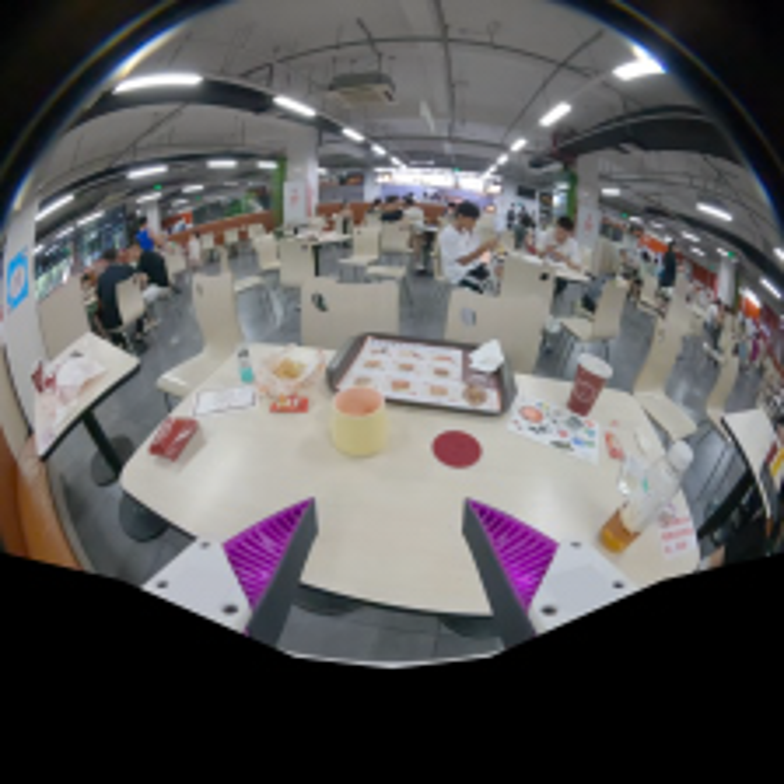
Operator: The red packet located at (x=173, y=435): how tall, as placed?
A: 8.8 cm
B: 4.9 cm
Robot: B: 4.9 cm
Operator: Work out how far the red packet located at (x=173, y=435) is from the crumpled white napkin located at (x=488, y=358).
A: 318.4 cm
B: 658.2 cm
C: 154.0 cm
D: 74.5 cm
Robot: D: 74.5 cm
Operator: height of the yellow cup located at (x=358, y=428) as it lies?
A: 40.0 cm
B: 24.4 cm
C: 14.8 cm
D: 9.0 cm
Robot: D: 9.0 cm
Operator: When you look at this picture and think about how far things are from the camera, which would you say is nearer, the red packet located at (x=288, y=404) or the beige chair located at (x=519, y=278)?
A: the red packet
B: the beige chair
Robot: A: the red packet
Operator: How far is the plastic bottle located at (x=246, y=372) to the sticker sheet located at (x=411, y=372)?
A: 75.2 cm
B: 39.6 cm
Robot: B: 39.6 cm
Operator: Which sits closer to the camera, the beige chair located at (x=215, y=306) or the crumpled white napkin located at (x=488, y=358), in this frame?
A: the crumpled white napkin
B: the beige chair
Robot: A: the crumpled white napkin
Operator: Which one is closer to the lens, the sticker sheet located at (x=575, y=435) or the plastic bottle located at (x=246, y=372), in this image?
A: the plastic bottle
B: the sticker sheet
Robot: B: the sticker sheet
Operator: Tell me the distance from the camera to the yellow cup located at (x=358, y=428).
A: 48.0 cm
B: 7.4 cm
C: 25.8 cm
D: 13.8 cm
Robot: A: 48.0 cm
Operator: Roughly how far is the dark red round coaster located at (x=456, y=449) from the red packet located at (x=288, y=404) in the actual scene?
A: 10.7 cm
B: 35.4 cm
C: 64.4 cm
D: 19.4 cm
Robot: B: 35.4 cm
